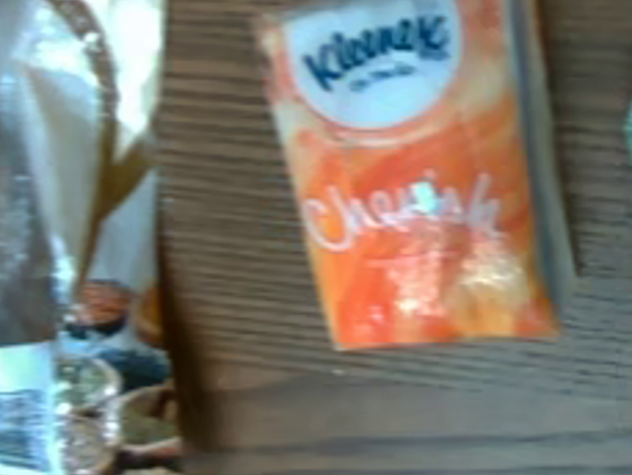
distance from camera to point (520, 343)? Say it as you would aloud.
twenty-one centimetres
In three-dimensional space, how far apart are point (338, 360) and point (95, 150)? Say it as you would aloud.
eight centimetres
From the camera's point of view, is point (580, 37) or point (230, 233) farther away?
point (230, 233)
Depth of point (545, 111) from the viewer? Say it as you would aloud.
eighteen centimetres
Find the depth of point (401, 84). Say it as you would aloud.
seventeen centimetres
